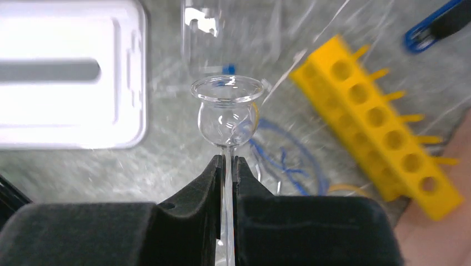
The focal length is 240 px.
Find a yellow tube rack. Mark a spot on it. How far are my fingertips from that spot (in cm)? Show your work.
Where the fingertips would meet: pixel (230, 162), depth ≈ 14.9 cm
Yellow tube rack: pixel (334, 81), depth ≈ 26.0 cm
Ahead = object depth - fingertip depth = 26.0 - 14.9 = 11.1 cm
Right of the fingertips ≈ 10.8 cm
Down from the fingertips ≈ -7.3 cm
Distance = √(ahead² + right² + down²) = √(11.1² + 10.8² + (-7.3)²) = 17.1 cm
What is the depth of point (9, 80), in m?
0.34
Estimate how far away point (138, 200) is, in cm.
35.4
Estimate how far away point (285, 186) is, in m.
0.35
